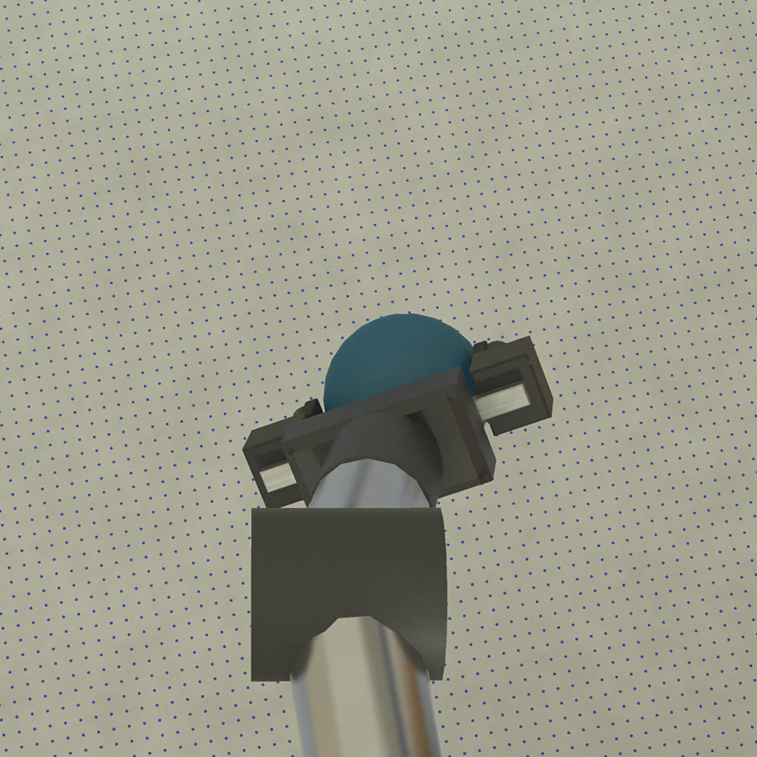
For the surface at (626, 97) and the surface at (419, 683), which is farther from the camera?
the surface at (626, 97)
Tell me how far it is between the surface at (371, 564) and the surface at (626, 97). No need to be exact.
roughly 5 feet
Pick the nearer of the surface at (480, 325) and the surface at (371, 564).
the surface at (371, 564)
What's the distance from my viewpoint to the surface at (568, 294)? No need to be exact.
roughly 6 feet
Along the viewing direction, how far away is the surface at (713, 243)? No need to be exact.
roughly 6 feet
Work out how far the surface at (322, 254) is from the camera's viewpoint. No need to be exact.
roughly 6 feet
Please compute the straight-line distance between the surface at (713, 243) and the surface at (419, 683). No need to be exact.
roughly 4 feet
